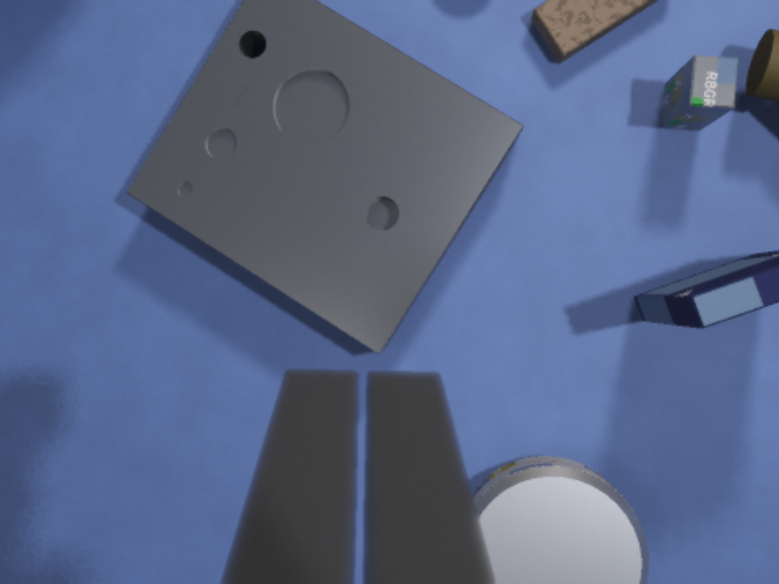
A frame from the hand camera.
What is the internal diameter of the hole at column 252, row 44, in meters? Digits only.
0.013
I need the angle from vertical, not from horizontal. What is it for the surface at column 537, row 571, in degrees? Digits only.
90
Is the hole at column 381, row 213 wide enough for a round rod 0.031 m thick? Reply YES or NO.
NO.
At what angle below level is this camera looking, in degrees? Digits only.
86
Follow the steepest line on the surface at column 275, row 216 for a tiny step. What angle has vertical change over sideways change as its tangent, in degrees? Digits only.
0
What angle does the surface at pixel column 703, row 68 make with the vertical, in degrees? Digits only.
89
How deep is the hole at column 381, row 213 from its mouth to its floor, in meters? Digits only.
0.014
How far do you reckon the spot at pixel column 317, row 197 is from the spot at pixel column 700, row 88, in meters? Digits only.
0.172
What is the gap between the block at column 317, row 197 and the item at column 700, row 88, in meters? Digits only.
0.068
